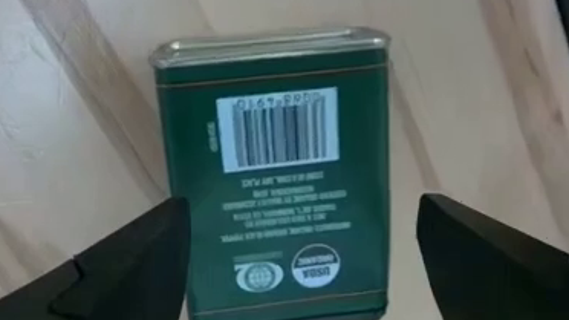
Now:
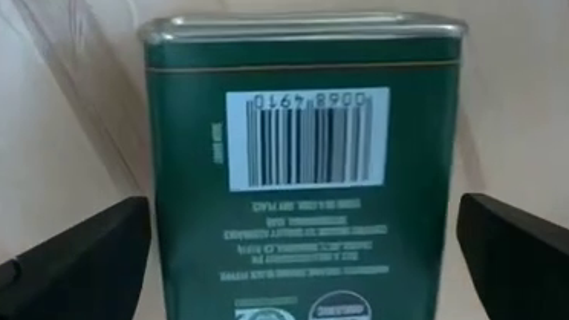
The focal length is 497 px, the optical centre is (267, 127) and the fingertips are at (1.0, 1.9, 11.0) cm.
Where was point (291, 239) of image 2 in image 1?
[273, 206]
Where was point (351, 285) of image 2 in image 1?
[322, 239]
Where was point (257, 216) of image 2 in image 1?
[246, 190]
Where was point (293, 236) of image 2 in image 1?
[275, 203]
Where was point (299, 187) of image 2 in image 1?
[275, 166]
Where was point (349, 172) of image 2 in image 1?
[312, 152]
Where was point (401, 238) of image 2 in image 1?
[357, 199]
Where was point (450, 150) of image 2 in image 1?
[387, 132]
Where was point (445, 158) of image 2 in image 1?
[384, 137]
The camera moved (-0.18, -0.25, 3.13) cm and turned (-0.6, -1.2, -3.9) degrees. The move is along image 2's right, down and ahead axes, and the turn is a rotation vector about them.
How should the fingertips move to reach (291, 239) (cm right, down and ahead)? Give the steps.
Match in image 1: (273, 206)
Lens distortion: small
Without the rotation = (273, 206) rotated by (0.6, 1.2, 3.9) degrees = (278, 201)
Shift in y = 201 − 239 = -38 px
Pixels from centre = 201 − 127 = 74 px
Depth = (focal length × move down − pixels from centre × move ahead) / shift = (497 × (-0.25) − 74 × 3.13) / (-38) = (-124.25 − 231.62) / (-38) = -355.87 / (-38) = 9.4 cm
Right of the camera = (x − centre x) × depth / focal length = (291 − 267) × 9.4 / 497 = 0.5 cm
Down from the camera = (y − centre y) × depth / focal length = (239 − 127) × 9.4 / 497 = 2.1 cm
Offset = (right, down, depth) − fingertips = (0.5, 2.1, 9.4) − (1.0, 1.9, 11.0) = (-0.5, 0.2, -1.6) cm
Is that point where the fingertips would close? yes
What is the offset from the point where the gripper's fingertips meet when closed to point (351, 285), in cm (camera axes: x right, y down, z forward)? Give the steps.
Match in image 1: (322, 239)
Lens distortion: small
Without the rotation = (322, 239) rotated by (0.6, 1.2, 3.9) degrees = (325, 238)
Shift in y = 238 − 285 = -47 px
Pixels from centre = 238 − 127 = 111 px
Depth = (focal length × move down − pixels from centre × move ahead) / shift = (497 × (-0.25) − 111 × 3.13) / (-47) = (-124.25 − 347.43) / (-47) = -471.68 / (-47) = 10.0 cm
Right of the camera = (x − centre x) × depth / focal length = (351 − 267) × 10.0 / 497 = 1.7 cm
Down from the camera = (y − centre y) × depth / focal length = (285 − 127) × 10.0 / 497 = 3.2 cm
Offset = (right, down, depth) − fingertips = (1.7, 3.2, 10.0) − (1.0, 1.9, 11.0) = (0.7, 1.3, -1.0) cm
Is that point where the fingertips would close? yes
